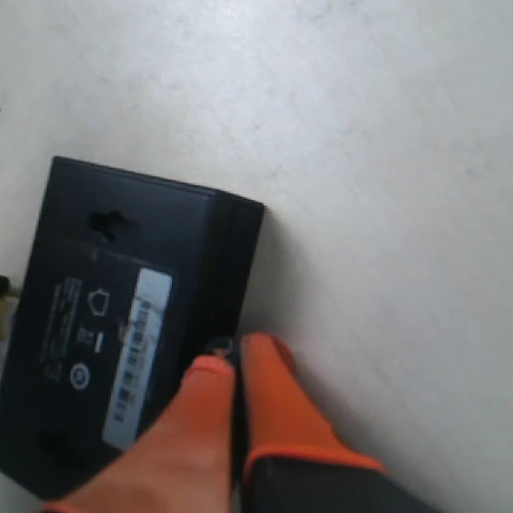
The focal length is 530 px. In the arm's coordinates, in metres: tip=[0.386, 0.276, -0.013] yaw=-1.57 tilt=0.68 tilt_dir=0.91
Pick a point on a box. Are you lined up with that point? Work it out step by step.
Box: at (106, 320)
Where the gripper would land, going straight down: (255, 368)
Gap right in the picture ~ -0.023 m
Gap up in the picture ~ 0.012 m
Picture right, in the arm's axes = (cos(yaw), sin(yaw)) = (cos(-1.57), sin(-1.57)) = (0.001, -1.000)
Picture up, in the arm's axes = (-sin(yaw), cos(yaw)) = (1.000, 0.001)
Move = gap right * picture right + gap up * picture up = -0.023 * (0.001, -1.000) + 0.012 * (1.000, 0.001) = (0.012, 0.023) m
Target = tip + move = (0.386, 0.276) + (0.012, 0.023) = (0.398, 0.299) m
Length of the move = sqrt(0.012**2 + 0.023**2) = 0.026 m
Lined up (within 0.02 m)? 0.026 >= 0.02, so no
